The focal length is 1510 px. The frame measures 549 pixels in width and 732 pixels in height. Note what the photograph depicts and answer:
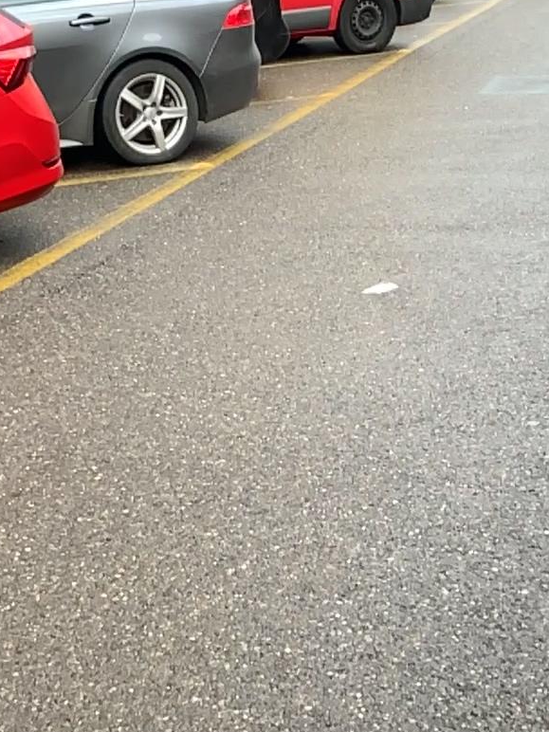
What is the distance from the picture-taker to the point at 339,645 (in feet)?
10.6

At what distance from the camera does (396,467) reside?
4232 millimetres

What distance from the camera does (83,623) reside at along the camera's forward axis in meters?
3.38

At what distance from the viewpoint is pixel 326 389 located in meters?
4.88

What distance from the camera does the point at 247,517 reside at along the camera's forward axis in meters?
3.94
